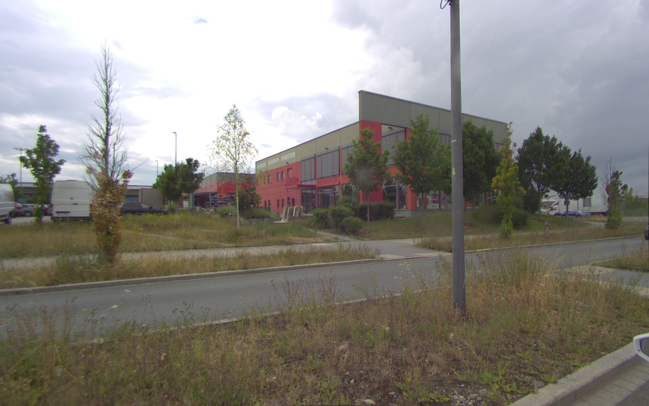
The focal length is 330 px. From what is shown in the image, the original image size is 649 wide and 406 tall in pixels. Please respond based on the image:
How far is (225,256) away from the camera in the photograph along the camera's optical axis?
36.1 ft

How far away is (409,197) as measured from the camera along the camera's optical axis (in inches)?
1333

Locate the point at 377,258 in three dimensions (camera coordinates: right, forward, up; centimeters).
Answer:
(166, 1097, -167)

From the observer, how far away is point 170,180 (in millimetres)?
37039

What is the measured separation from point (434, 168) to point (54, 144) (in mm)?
21528

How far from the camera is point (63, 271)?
7.32m

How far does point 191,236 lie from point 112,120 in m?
8.84

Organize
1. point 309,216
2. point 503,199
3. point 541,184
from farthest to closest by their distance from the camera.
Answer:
1. point 541,184
2. point 309,216
3. point 503,199

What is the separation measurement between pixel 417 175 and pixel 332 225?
25.8 feet

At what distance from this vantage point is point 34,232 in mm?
14236

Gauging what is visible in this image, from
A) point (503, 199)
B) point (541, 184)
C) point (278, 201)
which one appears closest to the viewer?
point (503, 199)

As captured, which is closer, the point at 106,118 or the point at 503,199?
the point at 106,118

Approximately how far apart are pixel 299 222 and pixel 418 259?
11586mm

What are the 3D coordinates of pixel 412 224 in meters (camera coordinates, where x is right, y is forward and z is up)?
(6.16, 24.08, -1.29)

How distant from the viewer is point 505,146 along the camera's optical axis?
1743cm

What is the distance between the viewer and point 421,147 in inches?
950

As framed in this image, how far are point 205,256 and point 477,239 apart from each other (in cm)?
1162

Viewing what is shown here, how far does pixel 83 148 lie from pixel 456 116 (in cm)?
831

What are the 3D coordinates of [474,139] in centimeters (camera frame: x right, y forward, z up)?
(1147, 2590, 491)

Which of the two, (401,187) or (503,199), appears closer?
(503,199)

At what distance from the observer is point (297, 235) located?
17860 mm

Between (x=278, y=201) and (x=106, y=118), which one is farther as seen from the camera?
(x=278, y=201)

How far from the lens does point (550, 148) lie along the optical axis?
33.3 metres
